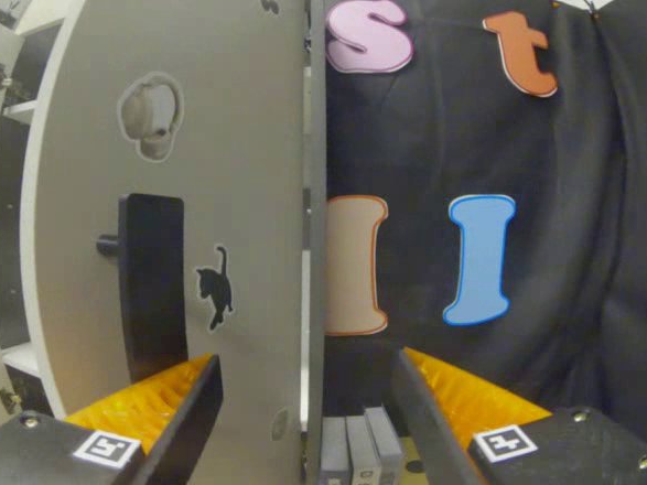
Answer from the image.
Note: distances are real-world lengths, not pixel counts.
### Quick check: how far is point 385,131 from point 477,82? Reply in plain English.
Close to 26.2 cm.

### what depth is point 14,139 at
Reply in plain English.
Roughly 40.2 cm from the viewpoint.

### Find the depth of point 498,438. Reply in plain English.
The depth is 7.3 cm.

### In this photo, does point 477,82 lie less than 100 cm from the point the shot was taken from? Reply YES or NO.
YES

